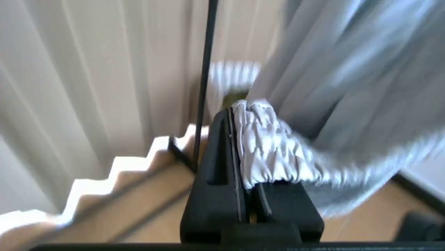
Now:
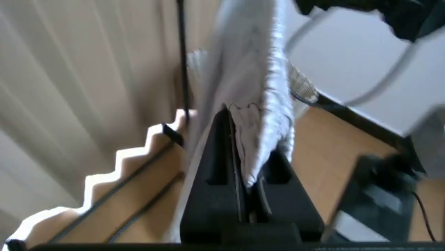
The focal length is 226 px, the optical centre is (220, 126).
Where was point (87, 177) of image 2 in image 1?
[75, 180]
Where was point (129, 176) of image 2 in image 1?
[122, 192]
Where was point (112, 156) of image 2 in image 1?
[108, 162]
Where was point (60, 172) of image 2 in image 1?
[44, 171]
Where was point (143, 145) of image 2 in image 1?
[145, 156]
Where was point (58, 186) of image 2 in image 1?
[38, 187]
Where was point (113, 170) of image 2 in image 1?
[106, 178]
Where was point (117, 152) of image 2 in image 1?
[115, 158]
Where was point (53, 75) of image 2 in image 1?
[58, 58]
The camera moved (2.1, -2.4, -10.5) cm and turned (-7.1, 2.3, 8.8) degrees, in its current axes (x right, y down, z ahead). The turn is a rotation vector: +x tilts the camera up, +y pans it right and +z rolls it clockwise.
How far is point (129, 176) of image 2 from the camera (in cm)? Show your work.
Same point in image 1: (122, 192)
Lens distortion: small
Without the rotation = (122, 192) rotated by (7.1, -2.3, -8.8) degrees = (123, 178)
Disparity in x = 123 - 129 = -6 px, too small to triangulate
Depth ≈ 104.9 cm
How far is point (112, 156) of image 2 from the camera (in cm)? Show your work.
Same point in image 1: (108, 162)
Lens distortion: small
Without the rotation = (108, 162) rotated by (7.1, -2.3, -8.8) degrees = (103, 152)
Disparity in x = 103 - 112 = -9 px, too small to triangulate
Depth ≈ 90.1 cm
